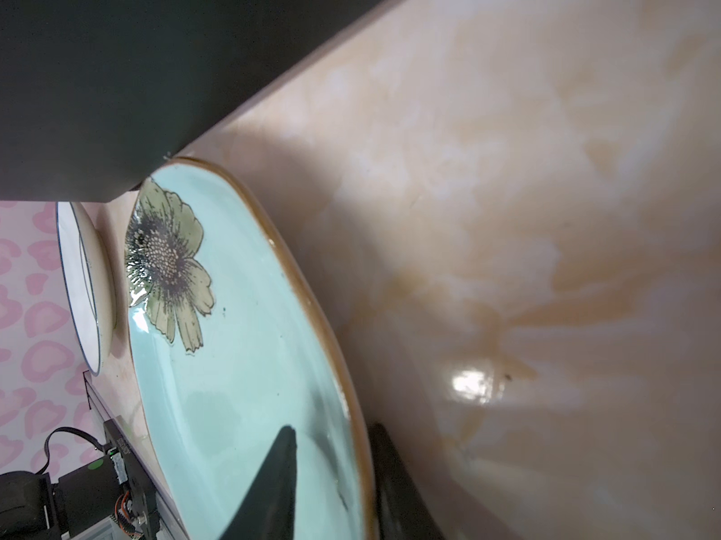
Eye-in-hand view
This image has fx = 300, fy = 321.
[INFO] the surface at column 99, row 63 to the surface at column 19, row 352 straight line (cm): 70.9
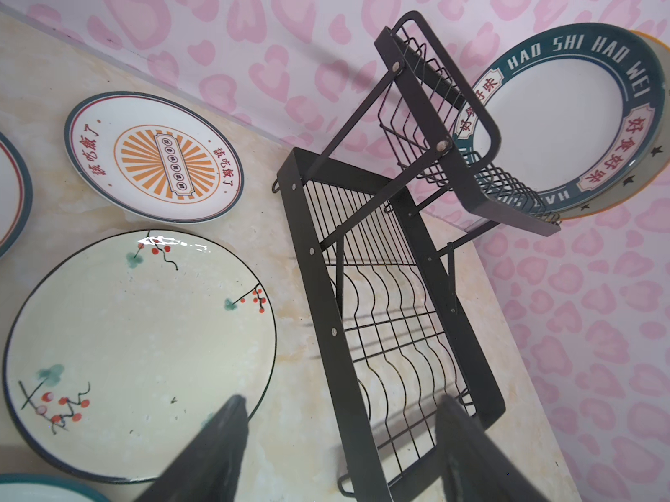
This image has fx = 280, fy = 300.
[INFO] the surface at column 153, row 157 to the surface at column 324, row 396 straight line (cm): 33.5
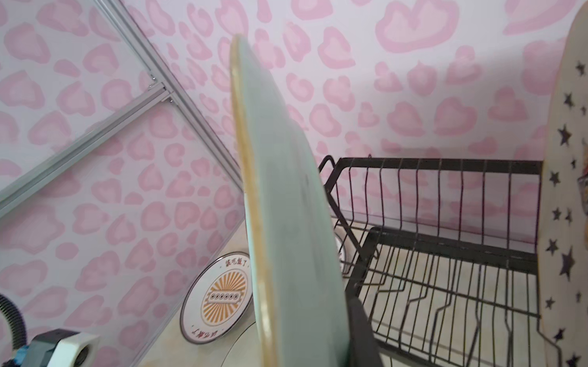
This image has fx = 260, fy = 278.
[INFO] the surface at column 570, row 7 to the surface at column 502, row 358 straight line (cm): 39.9
